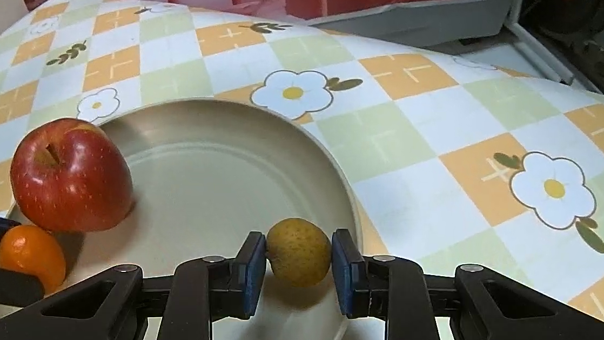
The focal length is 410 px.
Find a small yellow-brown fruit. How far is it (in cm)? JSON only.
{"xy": [299, 252], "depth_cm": 13.9}
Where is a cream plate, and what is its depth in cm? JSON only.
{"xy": [221, 148], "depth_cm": 23.3}
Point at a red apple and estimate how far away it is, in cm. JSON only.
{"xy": [72, 175], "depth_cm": 17.0}
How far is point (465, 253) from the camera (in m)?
0.183
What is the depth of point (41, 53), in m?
0.379
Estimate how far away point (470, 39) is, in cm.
111.8
